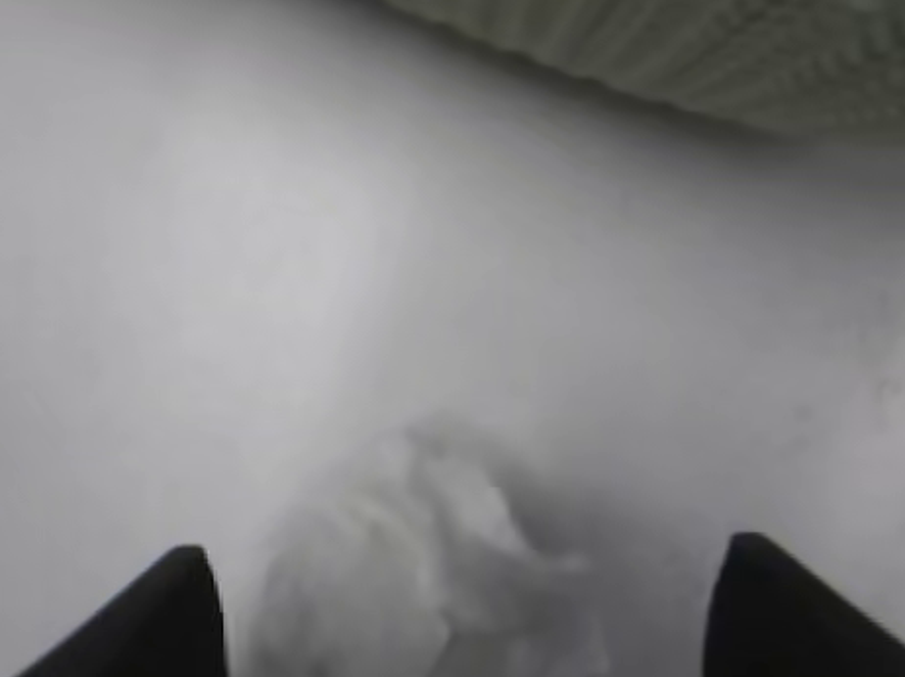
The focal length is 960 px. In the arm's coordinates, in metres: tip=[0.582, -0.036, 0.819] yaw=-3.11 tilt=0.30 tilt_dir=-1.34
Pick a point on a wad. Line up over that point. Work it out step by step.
Wad: pixel (429, 584)
Spot straight below the gripper: (481, 527)
Gap right in the image ≈ -0.009 m
Gap up in the image ≈ -0.010 m
Image right, in the arm's axes = (cos(yaw), sin(yaw)) = (cos(-3.11), sin(-3.11)) = (-1.000, -0.032)
Image up, in the arm's axes = (-sin(yaw), cos(yaw)) = (0.032, -1.000)
Move = gap right × image right + gap up × image up = -0.009 × (-1.000, -0.032) + (-0.010) × (0.032, -1.000) = (0.009, 0.010) m
New position = tip + move = (0.582, -0.036) + (0.009, 0.010) = (0.591, -0.026) m
Distance to move = √(0.009² + 0.010²) = 0.013 m
Lined up before the move (within 0.02 m)? 0.013 < 0.02, so yes
